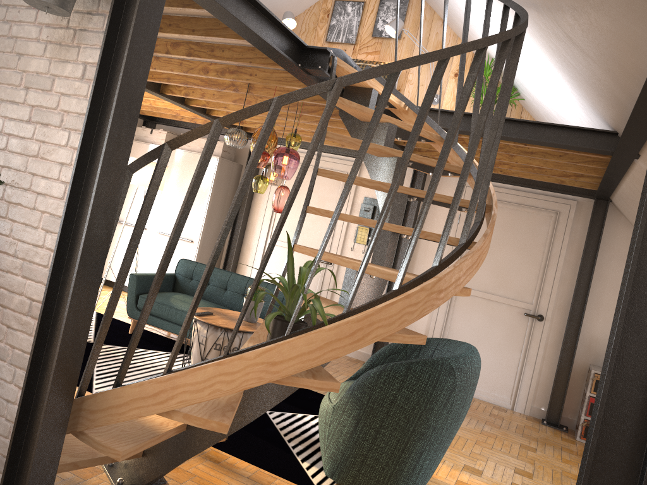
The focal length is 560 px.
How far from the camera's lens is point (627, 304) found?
4.70 feet

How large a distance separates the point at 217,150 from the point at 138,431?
5038mm

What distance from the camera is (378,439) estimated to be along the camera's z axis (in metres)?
3.10

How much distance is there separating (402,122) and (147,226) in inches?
185

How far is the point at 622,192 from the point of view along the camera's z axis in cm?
494

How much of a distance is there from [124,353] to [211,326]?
1231 millimetres

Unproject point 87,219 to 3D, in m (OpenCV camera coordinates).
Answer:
(-0.88, 0.00, 2.09)

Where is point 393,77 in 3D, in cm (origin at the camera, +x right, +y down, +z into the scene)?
(29, -57, 227)

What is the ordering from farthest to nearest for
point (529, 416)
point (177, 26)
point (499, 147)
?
point (529, 416), point (499, 147), point (177, 26)

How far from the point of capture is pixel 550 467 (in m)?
4.44

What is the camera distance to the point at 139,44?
7.04 ft

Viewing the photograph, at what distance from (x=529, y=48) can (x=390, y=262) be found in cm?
211

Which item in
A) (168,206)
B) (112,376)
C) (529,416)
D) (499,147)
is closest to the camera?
(112,376)

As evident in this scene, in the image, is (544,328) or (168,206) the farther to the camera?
(168,206)

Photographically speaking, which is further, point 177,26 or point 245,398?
point 177,26

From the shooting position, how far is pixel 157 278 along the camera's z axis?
2.27m

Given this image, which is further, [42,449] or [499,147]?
[499,147]

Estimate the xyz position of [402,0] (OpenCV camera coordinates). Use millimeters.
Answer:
(955, -2652, 6794)

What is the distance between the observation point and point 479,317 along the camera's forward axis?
6143 millimetres

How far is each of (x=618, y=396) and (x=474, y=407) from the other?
4.57m

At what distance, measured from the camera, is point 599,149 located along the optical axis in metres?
3.68

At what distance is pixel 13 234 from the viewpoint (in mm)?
2375

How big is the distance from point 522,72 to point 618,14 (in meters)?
2.61
